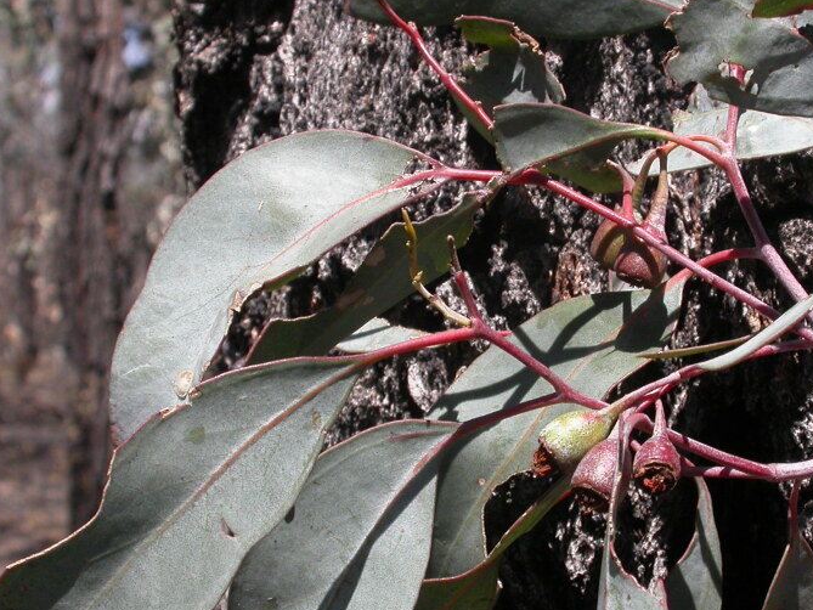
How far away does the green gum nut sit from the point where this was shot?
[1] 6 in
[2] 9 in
2
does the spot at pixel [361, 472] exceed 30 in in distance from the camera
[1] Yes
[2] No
2
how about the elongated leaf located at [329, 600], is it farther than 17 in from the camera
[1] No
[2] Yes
1
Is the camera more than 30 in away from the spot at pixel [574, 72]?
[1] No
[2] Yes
1
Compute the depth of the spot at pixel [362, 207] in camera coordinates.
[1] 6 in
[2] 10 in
2
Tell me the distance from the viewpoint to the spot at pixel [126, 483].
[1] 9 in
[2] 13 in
1
